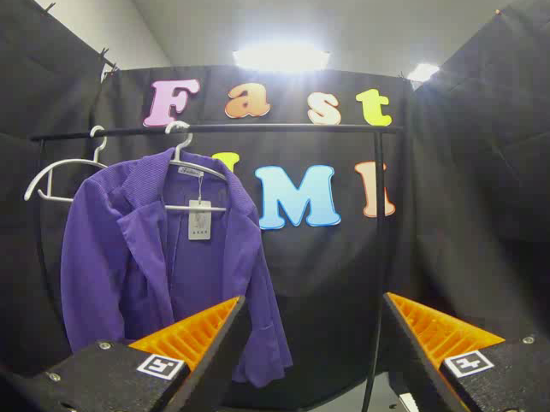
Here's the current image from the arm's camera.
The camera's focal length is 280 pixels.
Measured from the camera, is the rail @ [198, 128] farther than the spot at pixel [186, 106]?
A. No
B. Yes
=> A
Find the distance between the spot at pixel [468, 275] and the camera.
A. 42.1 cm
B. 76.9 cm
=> B
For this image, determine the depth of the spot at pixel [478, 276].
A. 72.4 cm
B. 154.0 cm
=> A
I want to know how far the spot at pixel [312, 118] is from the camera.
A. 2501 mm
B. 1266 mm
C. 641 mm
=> B
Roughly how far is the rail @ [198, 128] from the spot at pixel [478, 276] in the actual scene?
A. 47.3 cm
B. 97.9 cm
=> B
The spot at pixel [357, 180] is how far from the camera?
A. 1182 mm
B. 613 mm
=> A
